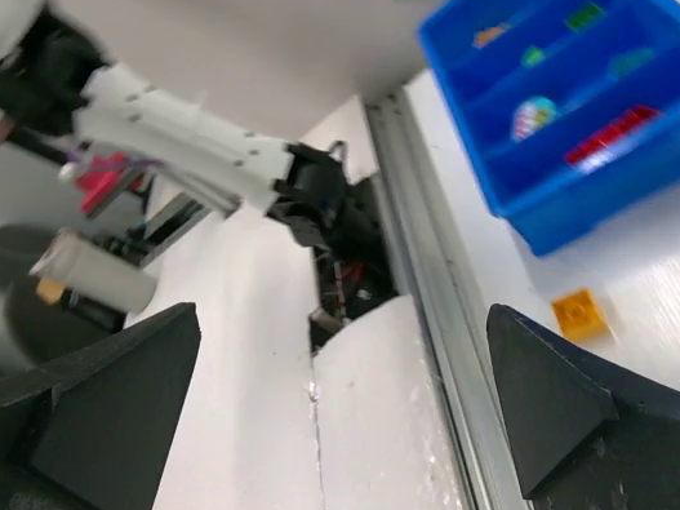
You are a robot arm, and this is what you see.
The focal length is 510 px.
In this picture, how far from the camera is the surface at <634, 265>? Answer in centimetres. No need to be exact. About 39 centimetres from the camera.
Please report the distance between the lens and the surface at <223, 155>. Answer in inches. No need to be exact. Somewhere near 19 inches.
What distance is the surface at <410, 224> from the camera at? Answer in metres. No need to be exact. The camera is 0.60 metres from the surface at <410, 224>.
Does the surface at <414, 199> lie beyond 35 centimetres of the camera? yes
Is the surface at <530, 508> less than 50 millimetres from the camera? no
